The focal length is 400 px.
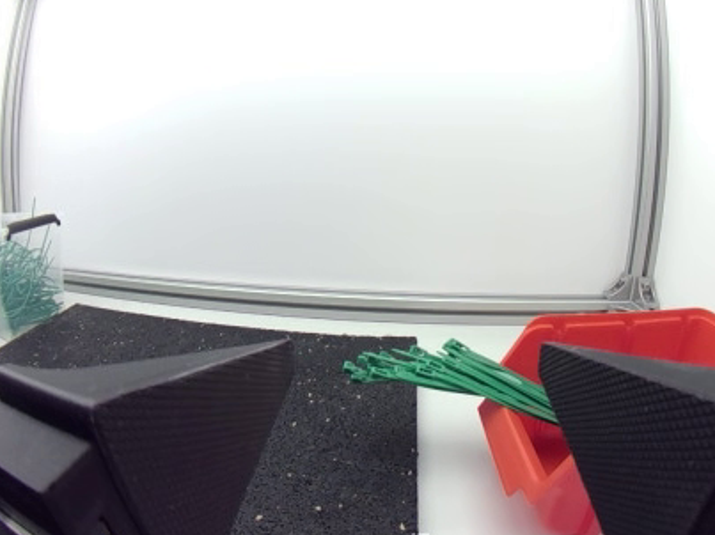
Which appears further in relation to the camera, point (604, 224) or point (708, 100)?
point (604, 224)

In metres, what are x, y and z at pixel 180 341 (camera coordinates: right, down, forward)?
(-0.242, 0.100, 0.504)

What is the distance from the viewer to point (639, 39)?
0.462 metres

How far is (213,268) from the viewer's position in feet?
2.254

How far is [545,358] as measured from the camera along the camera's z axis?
0.326 feet

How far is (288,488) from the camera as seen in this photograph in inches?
10.65

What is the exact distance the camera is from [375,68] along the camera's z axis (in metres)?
0.560

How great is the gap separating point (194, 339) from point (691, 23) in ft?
2.748

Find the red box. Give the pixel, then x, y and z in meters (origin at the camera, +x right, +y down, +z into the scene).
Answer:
(650, 332), at (0.257, 0.062, 0.288)

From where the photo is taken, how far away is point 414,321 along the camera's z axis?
1.996 feet

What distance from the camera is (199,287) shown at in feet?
2.143

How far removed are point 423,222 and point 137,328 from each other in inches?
18.35

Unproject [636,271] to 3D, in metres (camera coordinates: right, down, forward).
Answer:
(0.448, 0.012, 0.543)

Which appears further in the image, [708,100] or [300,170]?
[300,170]

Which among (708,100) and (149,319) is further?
(149,319)

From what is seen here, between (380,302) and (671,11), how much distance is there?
66.9 centimetres

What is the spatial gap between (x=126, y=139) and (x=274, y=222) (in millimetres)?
349

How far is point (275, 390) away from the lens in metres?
0.099
